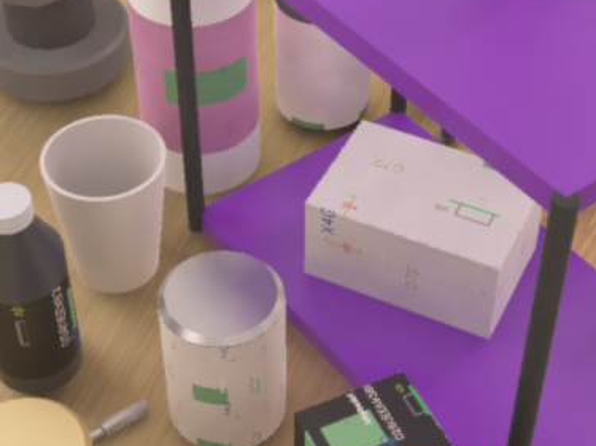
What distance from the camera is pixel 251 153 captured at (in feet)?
3.281

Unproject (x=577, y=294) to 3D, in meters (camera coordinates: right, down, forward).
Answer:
(0.186, 0.048, 0.909)

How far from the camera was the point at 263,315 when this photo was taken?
0.773 m

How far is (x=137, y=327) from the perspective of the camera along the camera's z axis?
91.0cm

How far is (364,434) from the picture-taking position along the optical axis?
655 mm

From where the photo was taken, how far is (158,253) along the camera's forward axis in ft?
3.069

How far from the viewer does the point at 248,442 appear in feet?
2.729

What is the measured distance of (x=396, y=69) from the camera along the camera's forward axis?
26.11 inches

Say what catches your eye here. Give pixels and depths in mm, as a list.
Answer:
- plug (119, 419): 846 mm

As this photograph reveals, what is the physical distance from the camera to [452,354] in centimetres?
87.3

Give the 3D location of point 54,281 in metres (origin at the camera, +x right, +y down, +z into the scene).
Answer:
(-0.146, 0.035, 0.814)
